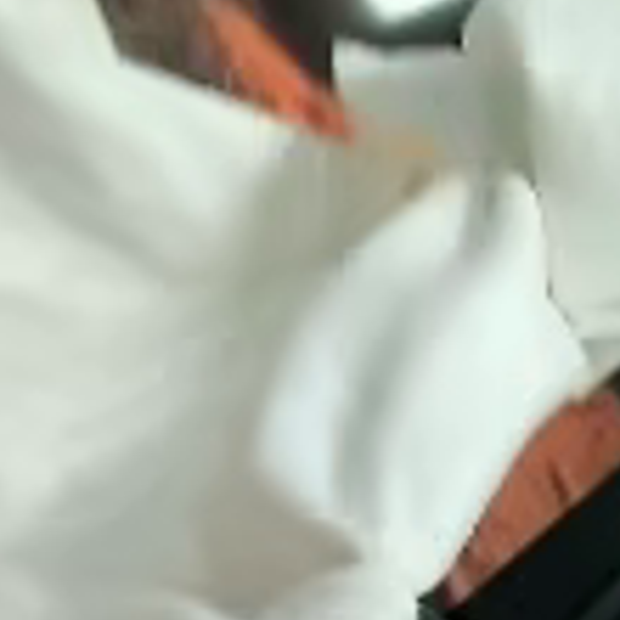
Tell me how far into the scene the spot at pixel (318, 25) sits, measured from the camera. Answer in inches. 21.3 inches
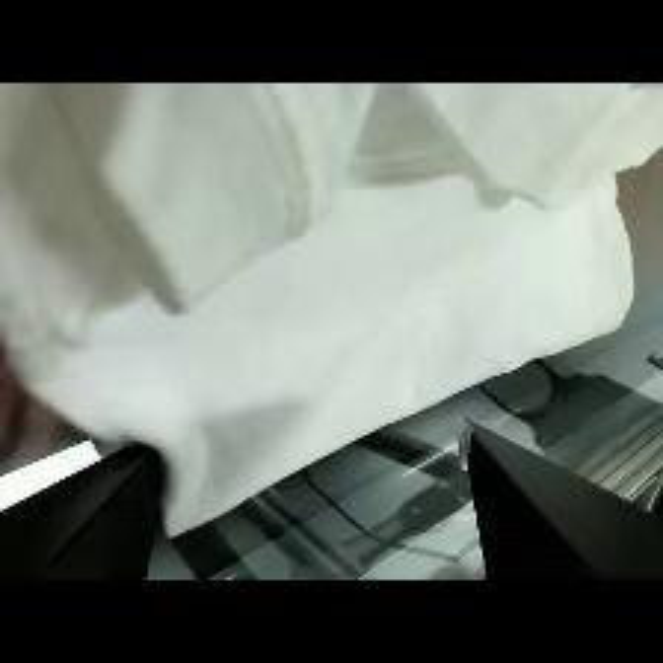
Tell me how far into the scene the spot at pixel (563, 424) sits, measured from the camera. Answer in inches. 15.5 inches
